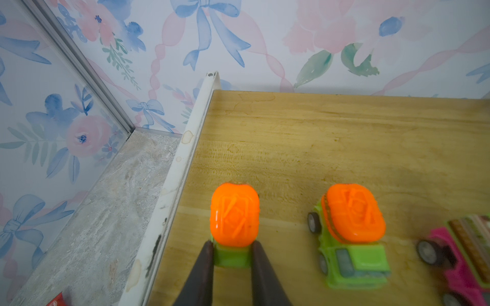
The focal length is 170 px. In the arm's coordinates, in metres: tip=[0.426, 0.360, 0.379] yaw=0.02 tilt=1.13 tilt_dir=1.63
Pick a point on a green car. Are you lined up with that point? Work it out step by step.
Green car: pixel (234, 214)
Spot straight below the gripper: (230, 250)
Error right in the image ≈ 0.004 m
Error up in the image ≈ 0.010 m
Image right, in the arm's axes = (cos(yaw), sin(yaw)) = (cos(0.02), sin(0.02)) = (1.000, 0.020)
Image up, in the arm's axes = (-sin(yaw), cos(yaw)) = (-0.020, 1.000)
Move = error right × image right + error up × image up = 0.004 × (1.000, 0.020) + 0.010 × (-0.020, 1.000) = (0.004, 0.010) m
New position = tip + move = (0.426, 0.360) + (0.004, 0.010) = (0.430, 0.370) m
Length of the move = √(0.004² + 0.010²) = 0.011 m
Lined up (within 0.02 m)? 0.011 < 0.02, so yes
